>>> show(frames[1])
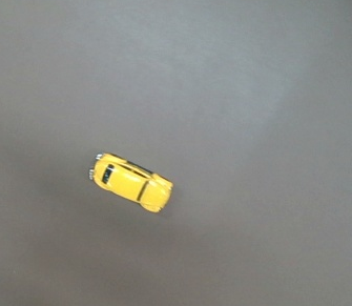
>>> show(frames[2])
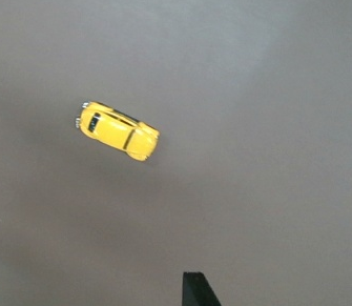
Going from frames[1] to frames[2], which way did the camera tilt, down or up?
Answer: Down.
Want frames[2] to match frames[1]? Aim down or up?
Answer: Up.
